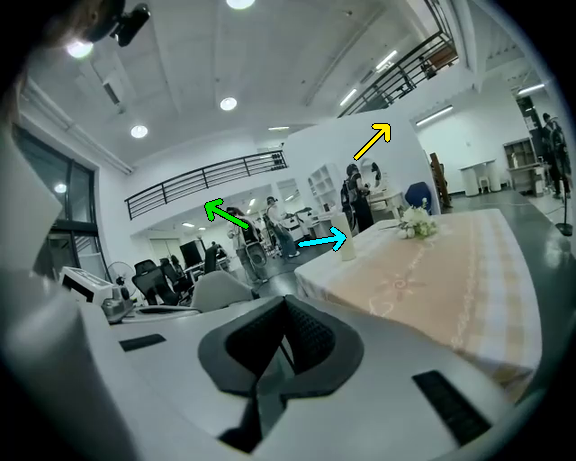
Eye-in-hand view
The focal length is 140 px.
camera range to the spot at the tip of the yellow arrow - 1.67 metres
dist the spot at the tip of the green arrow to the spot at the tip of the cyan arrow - 4.75 metres
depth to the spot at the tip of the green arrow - 4.19 metres
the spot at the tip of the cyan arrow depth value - 0.48 metres
